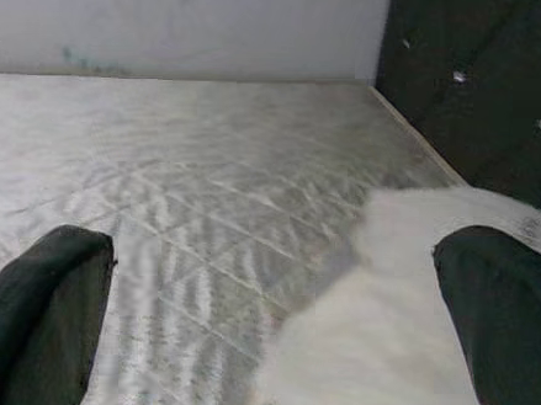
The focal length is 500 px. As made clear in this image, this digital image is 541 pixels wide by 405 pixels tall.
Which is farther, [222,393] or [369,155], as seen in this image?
[369,155]

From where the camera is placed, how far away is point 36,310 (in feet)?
0.220

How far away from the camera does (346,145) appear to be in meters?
1.070

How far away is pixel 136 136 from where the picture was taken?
1.024 metres

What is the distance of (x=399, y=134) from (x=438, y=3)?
0.916 ft

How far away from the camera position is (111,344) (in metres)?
0.565

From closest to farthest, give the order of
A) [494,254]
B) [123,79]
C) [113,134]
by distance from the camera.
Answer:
[494,254] < [113,134] < [123,79]

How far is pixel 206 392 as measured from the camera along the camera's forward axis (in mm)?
526

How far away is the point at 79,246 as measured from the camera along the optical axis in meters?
0.085

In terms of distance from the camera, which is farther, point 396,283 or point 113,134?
point 113,134

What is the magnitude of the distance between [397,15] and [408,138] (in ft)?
1.132

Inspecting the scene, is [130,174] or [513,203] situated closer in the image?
[513,203]

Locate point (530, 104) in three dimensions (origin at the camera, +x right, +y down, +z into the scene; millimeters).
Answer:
(403, -153, 810)

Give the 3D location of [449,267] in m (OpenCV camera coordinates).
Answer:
(0.036, 0.013, 0.104)

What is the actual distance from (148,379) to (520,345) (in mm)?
511

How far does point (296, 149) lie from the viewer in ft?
3.390

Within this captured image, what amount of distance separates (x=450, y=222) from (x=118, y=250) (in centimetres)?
44.3

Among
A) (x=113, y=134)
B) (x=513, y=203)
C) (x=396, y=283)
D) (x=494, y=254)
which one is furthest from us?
(x=113, y=134)

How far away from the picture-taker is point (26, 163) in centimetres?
89.2

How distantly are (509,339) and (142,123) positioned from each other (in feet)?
3.491

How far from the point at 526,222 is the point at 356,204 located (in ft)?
1.101

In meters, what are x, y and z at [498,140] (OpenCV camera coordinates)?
(0.388, -0.104, 0.884)

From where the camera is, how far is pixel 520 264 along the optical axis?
8.3 cm
